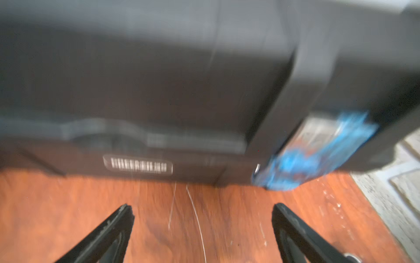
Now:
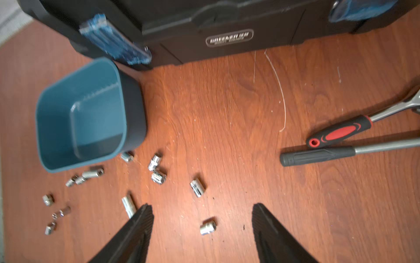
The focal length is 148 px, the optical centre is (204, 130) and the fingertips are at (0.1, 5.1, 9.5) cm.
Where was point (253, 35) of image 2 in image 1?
[172, 172]
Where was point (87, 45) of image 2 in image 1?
out of view
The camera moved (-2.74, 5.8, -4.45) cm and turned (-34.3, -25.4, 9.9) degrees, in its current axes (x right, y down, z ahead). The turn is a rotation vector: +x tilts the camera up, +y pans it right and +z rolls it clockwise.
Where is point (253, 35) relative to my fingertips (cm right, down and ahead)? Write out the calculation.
In image 1: (172, 172)
Lens distortion: small, but non-square pixels can throw off triangulation
Depth: about 18.4 cm
Right of the camera: about 6.1 cm
Down from the camera: about -11.1 cm
From the fingertips = (right, down, depth) - fingertips = (6.1, -11.1, 18.4) - (0.1, 5.1, 9.5) = (6.0, -16.2, 8.9) cm
Is that point where the fingertips would close? no
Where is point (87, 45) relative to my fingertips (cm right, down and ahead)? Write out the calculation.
In image 1: out of view, so can't triangulate
Depth: about 19.2 cm
Right of the camera: about -15.3 cm
Down from the camera: about -10.3 cm
From the fingertips = (right, down, depth) - fingertips = (-15.3, -10.3, 19.2) - (0.1, 5.1, 9.5) = (-15.4, -15.4, 9.7) cm
Is that point where the fingertips would close? no
